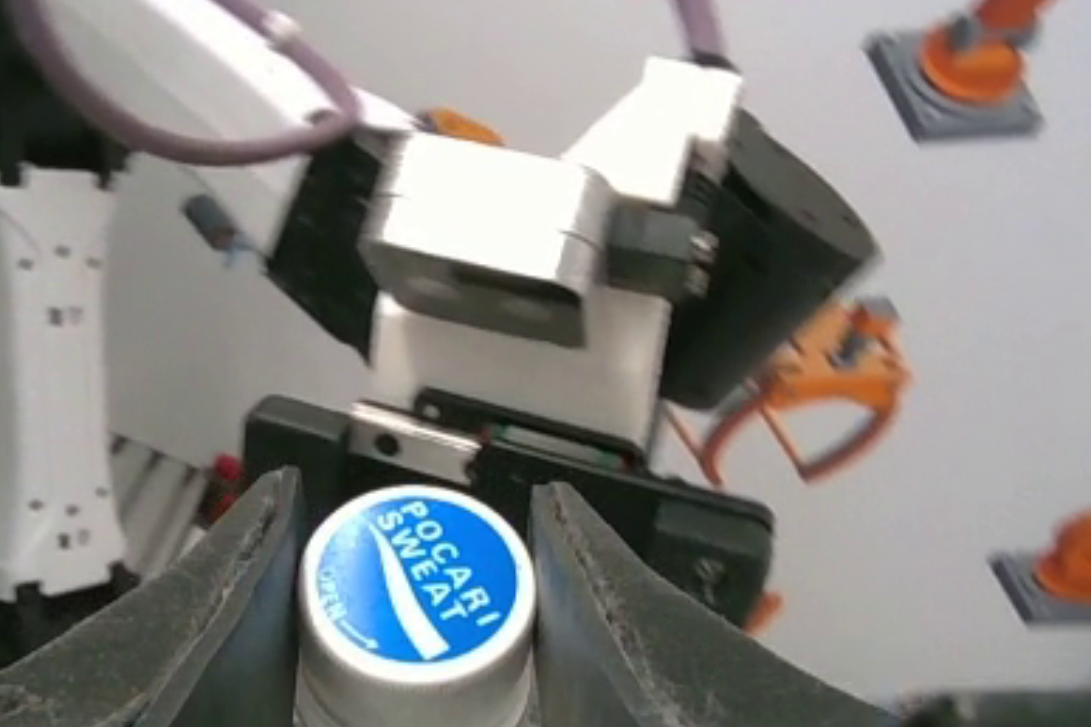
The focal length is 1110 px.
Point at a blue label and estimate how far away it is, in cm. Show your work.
Position in the image: (415, 579)
Endpoints: (317, 577), (517, 577)
Size in the image = 517 - 317 = 200 px
Real size ≈ 2.3 cm
Depth = focal length * real size / size in the image = 1110 * 2.3 / 200 = 12.8 cm
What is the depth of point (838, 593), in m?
0.881
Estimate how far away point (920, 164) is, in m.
0.719
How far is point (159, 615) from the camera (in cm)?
9.7
